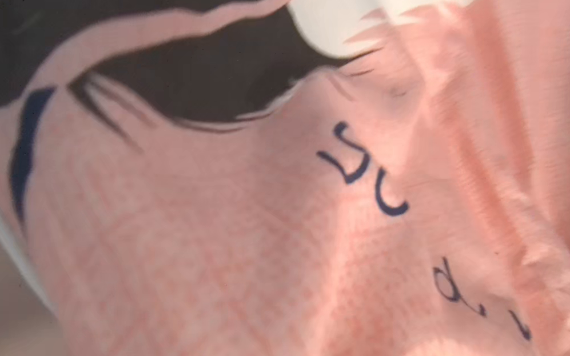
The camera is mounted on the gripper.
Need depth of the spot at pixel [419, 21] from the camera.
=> 18.2 centimetres from the camera.
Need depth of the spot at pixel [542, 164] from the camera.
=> 18.6 centimetres from the camera.
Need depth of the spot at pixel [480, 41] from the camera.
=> 18.9 centimetres from the camera.
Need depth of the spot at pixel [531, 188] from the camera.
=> 18.4 centimetres from the camera.
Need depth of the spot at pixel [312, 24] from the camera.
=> 16.3 centimetres from the camera.
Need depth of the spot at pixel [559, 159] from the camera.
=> 18.5 centimetres from the camera.
